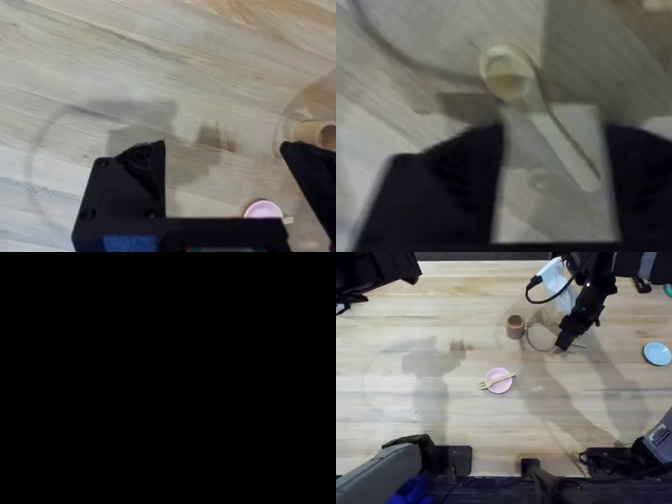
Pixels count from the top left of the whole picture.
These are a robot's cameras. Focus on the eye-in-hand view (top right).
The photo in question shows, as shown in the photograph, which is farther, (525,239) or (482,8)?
(525,239)

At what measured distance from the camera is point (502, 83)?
19.0 centimetres

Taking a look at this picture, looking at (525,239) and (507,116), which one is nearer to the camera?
(507,116)

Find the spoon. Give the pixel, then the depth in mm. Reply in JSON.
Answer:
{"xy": [525, 102], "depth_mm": 197}

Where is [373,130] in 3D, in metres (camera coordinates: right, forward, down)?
(-0.073, 0.223, 0.002)

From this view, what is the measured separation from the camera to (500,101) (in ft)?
0.65

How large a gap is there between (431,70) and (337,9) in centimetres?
4.8

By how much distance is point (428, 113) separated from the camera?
21.0 centimetres

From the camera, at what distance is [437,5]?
0.552ft

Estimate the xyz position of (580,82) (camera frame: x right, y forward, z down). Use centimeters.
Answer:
(3.8, 18.4, -2.2)

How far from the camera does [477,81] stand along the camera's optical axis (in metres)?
0.19

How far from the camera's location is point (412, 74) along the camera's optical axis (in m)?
0.20

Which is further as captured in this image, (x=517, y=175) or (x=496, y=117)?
(x=517, y=175)

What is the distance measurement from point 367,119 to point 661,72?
0.522ft

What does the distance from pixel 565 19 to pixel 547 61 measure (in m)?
0.02

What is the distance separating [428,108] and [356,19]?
0.182 ft

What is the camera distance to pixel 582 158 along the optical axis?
8.48 inches

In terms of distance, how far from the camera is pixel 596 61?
0.17 meters
